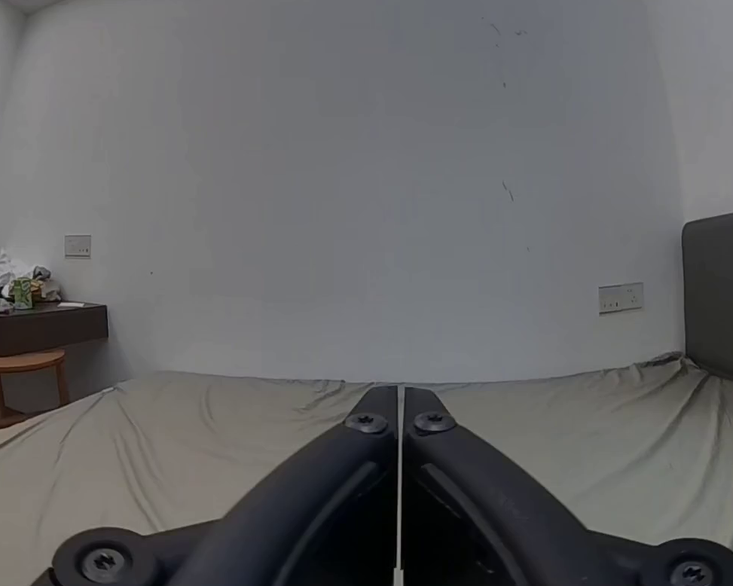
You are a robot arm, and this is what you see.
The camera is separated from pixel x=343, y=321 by 149.5cm.
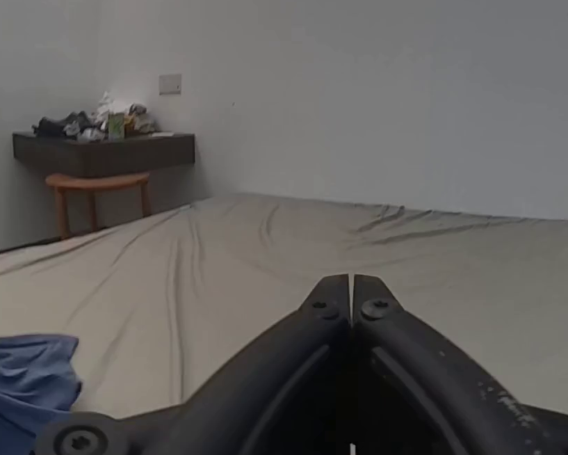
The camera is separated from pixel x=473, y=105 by 113.7cm.
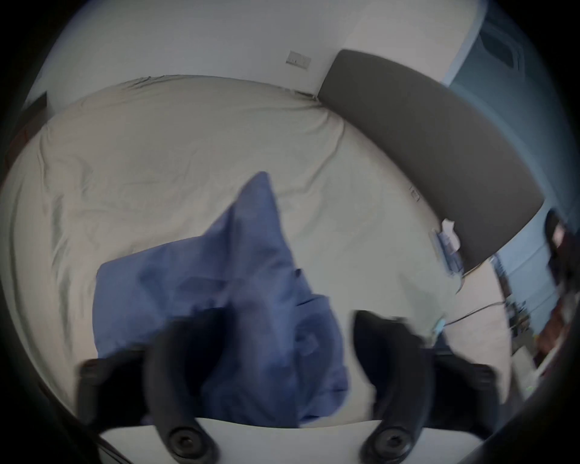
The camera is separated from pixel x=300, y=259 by 20.3cm.
